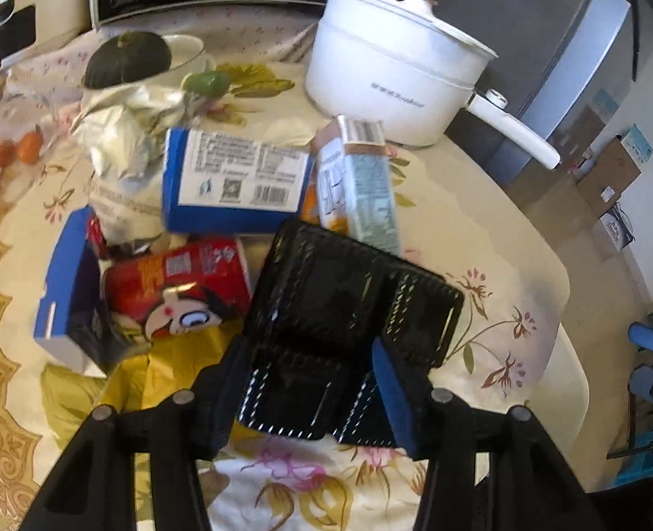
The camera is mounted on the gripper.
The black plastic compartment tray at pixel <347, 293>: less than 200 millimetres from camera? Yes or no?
yes
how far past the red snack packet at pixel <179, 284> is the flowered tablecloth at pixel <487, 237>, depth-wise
~170 millimetres
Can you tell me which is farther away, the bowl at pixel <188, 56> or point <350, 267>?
the bowl at pixel <188, 56>
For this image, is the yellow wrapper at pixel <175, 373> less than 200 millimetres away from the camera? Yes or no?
yes
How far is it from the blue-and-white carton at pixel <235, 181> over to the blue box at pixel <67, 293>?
~104 millimetres
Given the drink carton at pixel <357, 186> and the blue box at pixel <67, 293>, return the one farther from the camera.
the drink carton
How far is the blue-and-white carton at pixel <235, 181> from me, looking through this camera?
~148 millimetres
